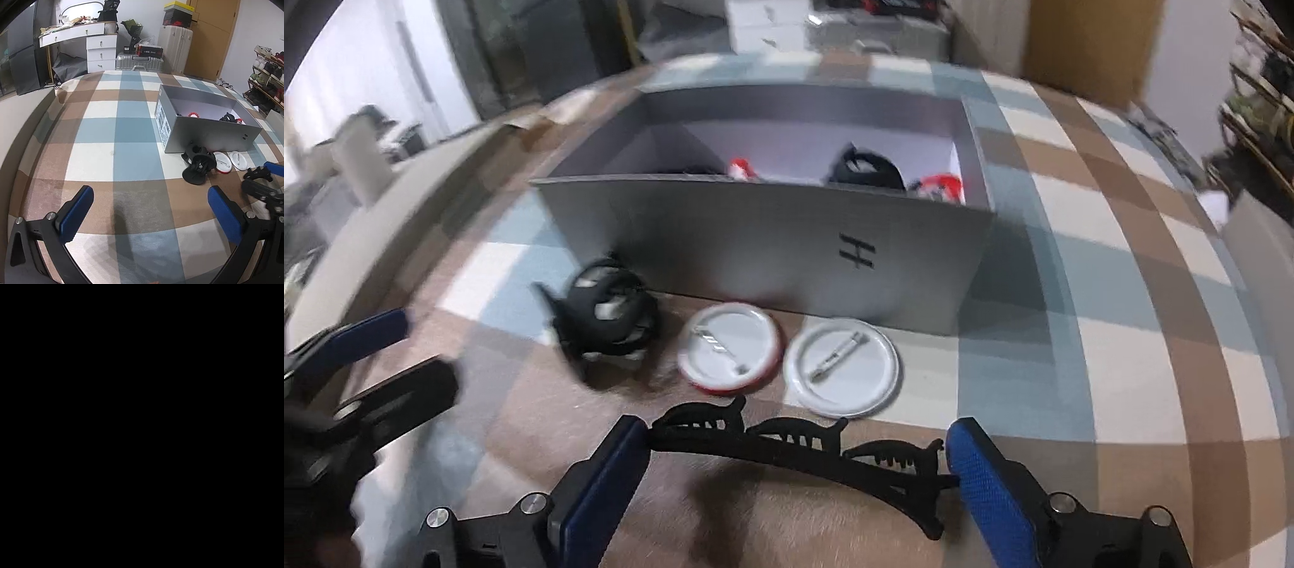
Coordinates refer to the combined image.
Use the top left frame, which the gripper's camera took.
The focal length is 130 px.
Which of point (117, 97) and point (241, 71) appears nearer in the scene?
point (117, 97)

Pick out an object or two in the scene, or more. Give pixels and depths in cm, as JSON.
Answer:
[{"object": "checked bed", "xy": [98, 122], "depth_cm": 22.4}]

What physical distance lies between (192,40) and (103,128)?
7.084 ft

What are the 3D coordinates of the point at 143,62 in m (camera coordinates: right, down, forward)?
(0.007, -0.782, 1.153)

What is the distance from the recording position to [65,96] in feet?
0.934

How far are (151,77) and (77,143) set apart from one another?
33.5 centimetres

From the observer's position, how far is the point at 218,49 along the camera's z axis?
61.94 inches

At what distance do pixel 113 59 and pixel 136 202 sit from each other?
1582mm

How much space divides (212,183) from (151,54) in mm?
1323

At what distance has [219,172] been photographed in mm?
173

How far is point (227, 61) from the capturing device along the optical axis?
1.665 metres

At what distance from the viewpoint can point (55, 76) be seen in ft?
4.313

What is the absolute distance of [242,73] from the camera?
140.4 cm

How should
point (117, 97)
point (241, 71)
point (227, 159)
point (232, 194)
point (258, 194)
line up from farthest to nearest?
point (241, 71)
point (117, 97)
point (227, 159)
point (232, 194)
point (258, 194)

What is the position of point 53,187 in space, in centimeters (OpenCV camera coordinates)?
(-11.1, 5.4, 13.4)

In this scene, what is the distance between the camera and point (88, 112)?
0.242 m

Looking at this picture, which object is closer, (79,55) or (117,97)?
(117,97)

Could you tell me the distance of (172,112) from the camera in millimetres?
157
